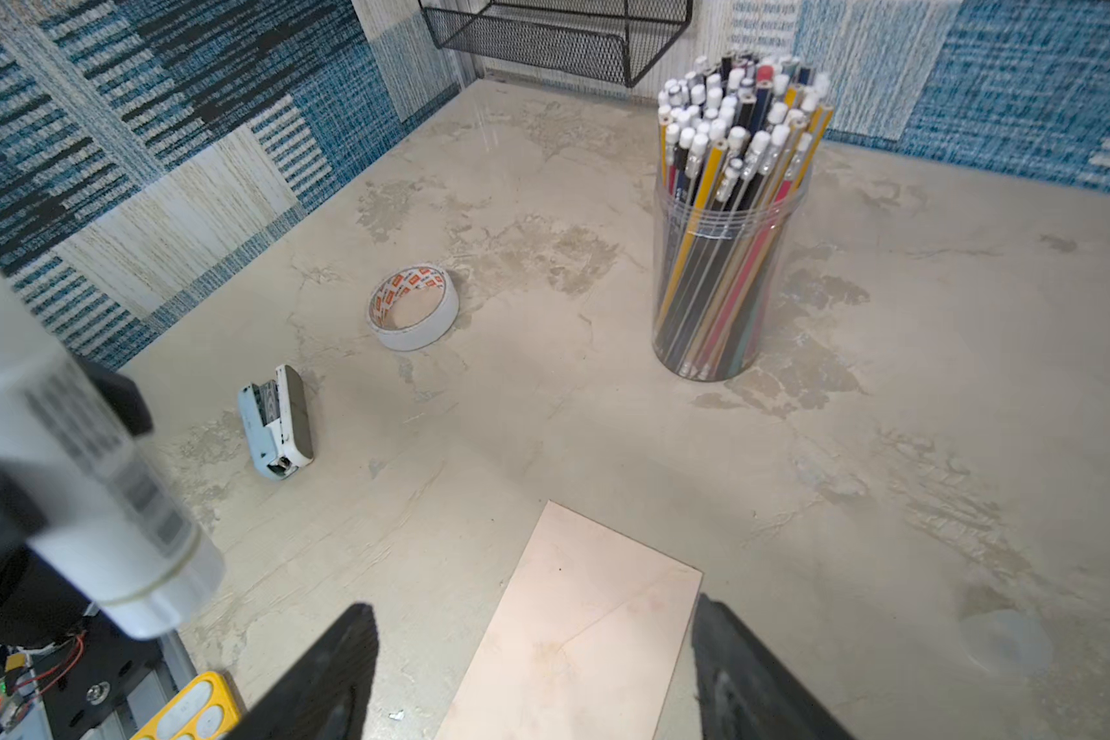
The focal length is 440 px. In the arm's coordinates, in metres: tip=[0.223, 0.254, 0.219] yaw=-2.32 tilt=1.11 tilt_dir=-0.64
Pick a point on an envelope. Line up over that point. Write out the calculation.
Envelope: pixel (558, 701)
Going straight down, the gripper lands at: (603, 691)
Offset right in the image ≈ -0.026 m
Offset up in the image ≈ -0.004 m
Image right, in the arm's axes = (cos(yaw), sin(yaw)) = (cos(-2.32), sin(-2.32)) = (-0.681, -0.732)
Image up, in the arm's axes = (-sin(yaw), cos(yaw)) = (0.732, -0.681)
Move = offset right · image right + offset up · image up = -0.026 · (-0.681, -0.732) + (-0.004) · (0.732, -0.681) = (0.015, 0.022) m
Target = tip + move = (0.223, 0.254) + (0.015, 0.022) = (0.238, 0.276) m
Distance to move = √(0.015² + 0.022²) = 0.027 m
Lined up before the move (within 0.02 m)? 0.027 ≥ 0.02, so no
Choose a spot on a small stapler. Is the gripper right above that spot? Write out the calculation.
Small stapler: pixel (273, 414)
Going straight down, the gripper lands at: (603, 691)
Offset right in the image ≈ -0.271 m
Offset up in the image ≈ 0.196 m
Image right, in the arm's axes = (cos(yaw), sin(yaw)) = (cos(-2.32), sin(-2.32)) = (-0.681, -0.732)
Image up, in the arm's axes = (-sin(yaw), cos(yaw)) = (0.732, -0.681)
Move = offset right · image right + offset up · image up = -0.271 · (-0.681, -0.732) + 0.196 · (0.732, -0.681) = (0.328, 0.065) m
Target = tip + move = (0.223, 0.254) + (0.328, 0.065) = (0.551, 0.319) m
Distance to move = √(0.328² + 0.065²) = 0.334 m
Lined up (within 0.02 m)? 0.334 ≥ 0.02, so no
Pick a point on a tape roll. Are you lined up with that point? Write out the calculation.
Tape roll: pixel (407, 282)
Going straight down, the gripper lands at: (603, 691)
Offset right in the image ≈ -0.174 m
Offset up in the image ≈ 0.344 m
Image right, in the arm's axes = (cos(yaw), sin(yaw)) = (cos(-2.32), sin(-2.32)) = (-0.681, -0.732)
Image up, in the arm's axes = (-sin(yaw), cos(yaw)) = (0.732, -0.681)
Move = offset right · image right + offset up · image up = -0.174 · (-0.681, -0.732) + 0.344 · (0.732, -0.681) = (0.370, -0.107) m
Target = tip + move = (0.223, 0.254) + (0.370, -0.107) = (0.593, 0.147) m
Distance to move = √(0.370² + (-0.107)²) = 0.385 m
Lined up (within 0.02 m)? 0.385 ≥ 0.02, so no
